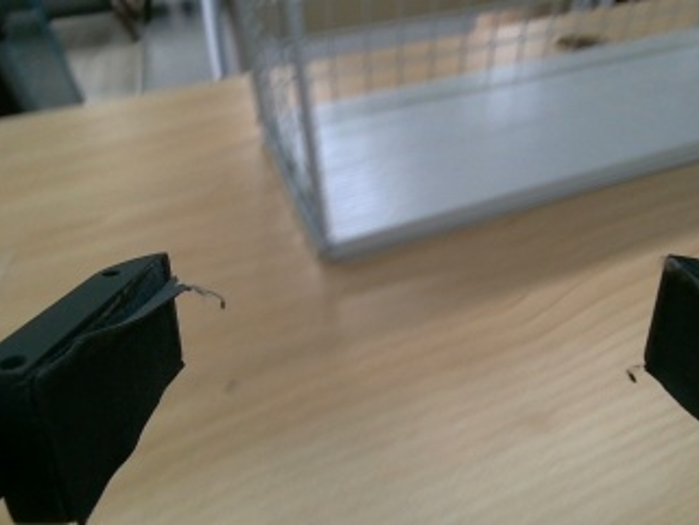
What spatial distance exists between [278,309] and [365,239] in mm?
58

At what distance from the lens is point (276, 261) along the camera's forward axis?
0.27 meters

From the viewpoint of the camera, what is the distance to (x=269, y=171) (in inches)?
13.35

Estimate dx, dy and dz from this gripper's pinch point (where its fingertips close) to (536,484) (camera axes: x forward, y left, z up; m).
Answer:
(0.054, -0.054, -0.072)

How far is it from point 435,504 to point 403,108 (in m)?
0.28

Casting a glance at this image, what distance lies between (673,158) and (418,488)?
10.52 inches

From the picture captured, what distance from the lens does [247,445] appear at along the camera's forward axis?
0.19 meters

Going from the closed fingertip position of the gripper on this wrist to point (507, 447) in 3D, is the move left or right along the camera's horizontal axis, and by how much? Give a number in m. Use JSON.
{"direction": "right", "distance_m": 0.047}

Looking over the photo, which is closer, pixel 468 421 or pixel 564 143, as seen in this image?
pixel 468 421

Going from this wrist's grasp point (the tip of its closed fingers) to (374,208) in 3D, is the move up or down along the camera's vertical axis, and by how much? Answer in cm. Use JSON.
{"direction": "up", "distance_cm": 3.7}

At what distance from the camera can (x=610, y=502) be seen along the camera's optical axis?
16.1cm

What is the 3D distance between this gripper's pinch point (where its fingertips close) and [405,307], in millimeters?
121

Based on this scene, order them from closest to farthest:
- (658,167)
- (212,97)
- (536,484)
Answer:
(536,484) → (658,167) → (212,97)

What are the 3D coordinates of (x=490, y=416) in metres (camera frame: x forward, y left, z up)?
(0.186, -0.056, -0.061)

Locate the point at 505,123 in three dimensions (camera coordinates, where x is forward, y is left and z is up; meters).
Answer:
(0.324, -0.108, 0.096)

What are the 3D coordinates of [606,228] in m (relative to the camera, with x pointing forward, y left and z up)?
(0.264, -0.146, 0.019)

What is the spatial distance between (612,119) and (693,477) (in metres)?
0.24

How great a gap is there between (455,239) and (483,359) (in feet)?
0.27

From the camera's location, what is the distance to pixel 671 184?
290 mm

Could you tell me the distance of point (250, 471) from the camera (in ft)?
0.58

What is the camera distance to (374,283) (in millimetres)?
246

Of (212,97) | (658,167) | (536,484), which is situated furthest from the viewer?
(212,97)

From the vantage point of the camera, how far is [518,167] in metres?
0.28

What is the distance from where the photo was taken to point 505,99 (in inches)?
13.86

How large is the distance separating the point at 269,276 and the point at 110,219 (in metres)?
0.13

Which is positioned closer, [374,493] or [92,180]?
[374,493]

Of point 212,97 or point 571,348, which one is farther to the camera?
point 212,97
